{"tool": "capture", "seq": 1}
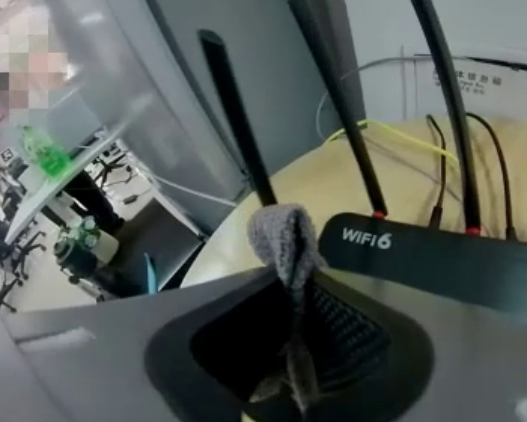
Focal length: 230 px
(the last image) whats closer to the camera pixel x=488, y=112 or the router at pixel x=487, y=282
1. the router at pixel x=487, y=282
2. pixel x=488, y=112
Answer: 1. the router at pixel x=487, y=282
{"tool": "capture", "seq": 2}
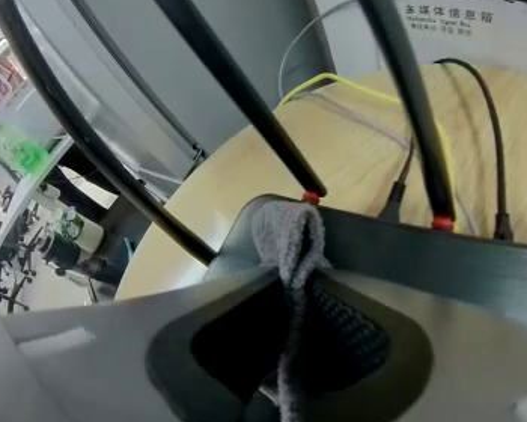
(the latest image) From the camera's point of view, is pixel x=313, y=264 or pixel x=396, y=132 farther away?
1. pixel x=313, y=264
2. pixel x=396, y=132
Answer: 2. pixel x=396, y=132
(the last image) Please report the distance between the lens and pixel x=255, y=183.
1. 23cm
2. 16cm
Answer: 1. 23cm
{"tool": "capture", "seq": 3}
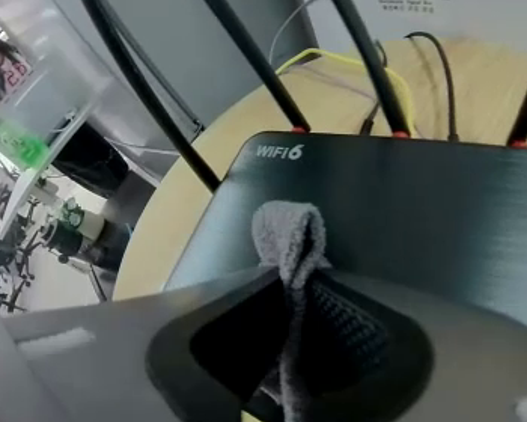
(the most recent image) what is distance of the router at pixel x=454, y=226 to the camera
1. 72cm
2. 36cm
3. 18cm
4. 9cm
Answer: 4. 9cm
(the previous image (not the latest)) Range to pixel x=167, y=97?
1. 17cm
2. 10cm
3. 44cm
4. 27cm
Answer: 4. 27cm
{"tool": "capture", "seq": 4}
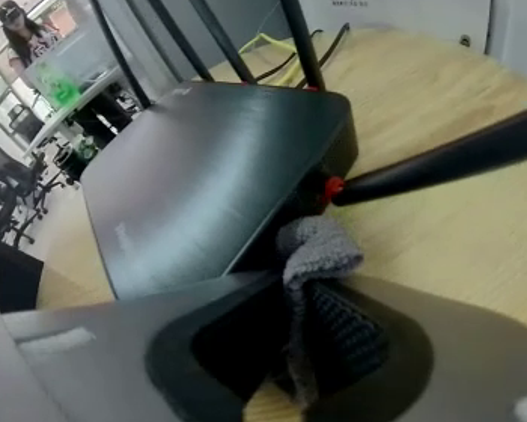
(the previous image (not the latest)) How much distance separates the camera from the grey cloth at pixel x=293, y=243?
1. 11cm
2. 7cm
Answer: 1. 11cm
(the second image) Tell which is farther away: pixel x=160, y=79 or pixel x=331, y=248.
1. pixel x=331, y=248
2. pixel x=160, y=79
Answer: 2. pixel x=160, y=79
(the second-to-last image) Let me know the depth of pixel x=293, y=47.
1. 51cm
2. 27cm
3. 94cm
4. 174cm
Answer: 1. 51cm
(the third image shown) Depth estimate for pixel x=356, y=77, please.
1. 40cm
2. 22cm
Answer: 2. 22cm
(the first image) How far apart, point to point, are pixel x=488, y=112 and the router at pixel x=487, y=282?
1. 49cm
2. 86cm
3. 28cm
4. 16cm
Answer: 3. 28cm
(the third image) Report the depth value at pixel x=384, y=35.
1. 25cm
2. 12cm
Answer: 1. 25cm
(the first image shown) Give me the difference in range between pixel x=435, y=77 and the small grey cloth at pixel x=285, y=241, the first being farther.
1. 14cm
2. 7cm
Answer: 1. 14cm
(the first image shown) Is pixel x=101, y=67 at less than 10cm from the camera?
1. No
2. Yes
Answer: 1. No
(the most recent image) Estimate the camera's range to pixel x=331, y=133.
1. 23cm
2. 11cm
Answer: 2. 11cm
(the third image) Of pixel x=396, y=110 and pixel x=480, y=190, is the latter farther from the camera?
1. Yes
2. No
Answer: 2. No
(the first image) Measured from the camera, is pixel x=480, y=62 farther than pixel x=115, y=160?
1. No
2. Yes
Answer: 1. No
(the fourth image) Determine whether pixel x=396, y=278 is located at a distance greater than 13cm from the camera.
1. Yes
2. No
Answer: 2. No
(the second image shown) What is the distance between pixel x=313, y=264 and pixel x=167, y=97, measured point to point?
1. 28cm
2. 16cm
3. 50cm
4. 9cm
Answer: 1. 28cm
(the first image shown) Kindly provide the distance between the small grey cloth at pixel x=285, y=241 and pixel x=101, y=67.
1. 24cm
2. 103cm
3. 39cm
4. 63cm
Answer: 3. 39cm
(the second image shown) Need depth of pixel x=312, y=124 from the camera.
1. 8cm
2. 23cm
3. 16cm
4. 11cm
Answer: 2. 23cm
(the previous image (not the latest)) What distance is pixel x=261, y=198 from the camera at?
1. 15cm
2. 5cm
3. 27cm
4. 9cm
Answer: 1. 15cm
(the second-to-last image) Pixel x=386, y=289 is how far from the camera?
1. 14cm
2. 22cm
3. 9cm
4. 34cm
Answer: 3. 9cm
